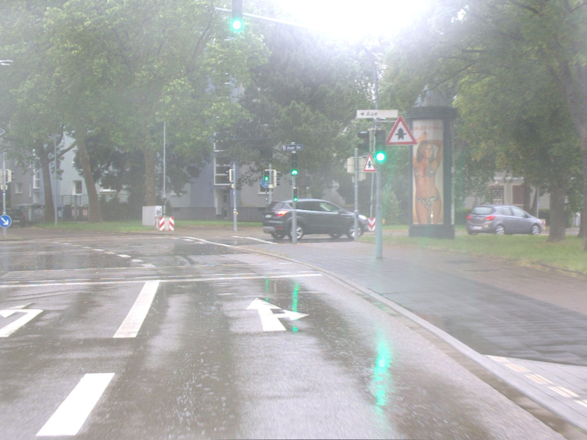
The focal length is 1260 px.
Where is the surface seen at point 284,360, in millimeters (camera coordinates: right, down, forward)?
(-86, 1346, 12131)

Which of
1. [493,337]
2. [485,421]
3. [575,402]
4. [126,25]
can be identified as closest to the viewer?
[485,421]

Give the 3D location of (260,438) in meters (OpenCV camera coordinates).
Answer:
(-0.21, 1.40, 8.09)

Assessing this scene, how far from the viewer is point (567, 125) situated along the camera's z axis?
1413 inches

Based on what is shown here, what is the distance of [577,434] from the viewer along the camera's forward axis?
8.27 m

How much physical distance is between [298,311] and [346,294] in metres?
3.28

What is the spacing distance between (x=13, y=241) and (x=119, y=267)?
1205 inches

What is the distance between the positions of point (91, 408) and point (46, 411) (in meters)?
0.32

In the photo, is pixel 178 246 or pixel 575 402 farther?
pixel 178 246

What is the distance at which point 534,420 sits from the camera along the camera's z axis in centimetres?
871

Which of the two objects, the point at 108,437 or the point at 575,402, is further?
the point at 575,402

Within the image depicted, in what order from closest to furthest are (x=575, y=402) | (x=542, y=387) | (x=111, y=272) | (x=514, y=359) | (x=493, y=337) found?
1. (x=575, y=402)
2. (x=542, y=387)
3. (x=514, y=359)
4. (x=493, y=337)
5. (x=111, y=272)

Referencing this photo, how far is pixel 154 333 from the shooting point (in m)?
14.7

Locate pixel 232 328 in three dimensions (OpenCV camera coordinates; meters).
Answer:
(-0.74, 1.30, 15.22)

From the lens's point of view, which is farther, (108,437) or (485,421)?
(485,421)

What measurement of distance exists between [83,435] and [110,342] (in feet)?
18.3

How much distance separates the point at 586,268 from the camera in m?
23.7

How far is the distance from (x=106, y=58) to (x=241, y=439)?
202 feet

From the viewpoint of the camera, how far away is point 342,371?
1130 centimetres

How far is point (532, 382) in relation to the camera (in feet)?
34.3

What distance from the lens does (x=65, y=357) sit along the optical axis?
12499 millimetres

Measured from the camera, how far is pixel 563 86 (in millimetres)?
29596

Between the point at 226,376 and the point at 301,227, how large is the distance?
39335 millimetres
